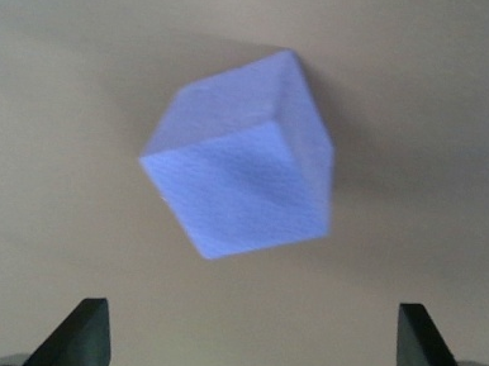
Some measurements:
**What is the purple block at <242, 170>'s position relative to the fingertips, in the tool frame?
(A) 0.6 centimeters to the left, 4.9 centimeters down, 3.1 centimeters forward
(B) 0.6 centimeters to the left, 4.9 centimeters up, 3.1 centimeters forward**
B

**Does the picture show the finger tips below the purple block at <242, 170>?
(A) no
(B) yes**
B

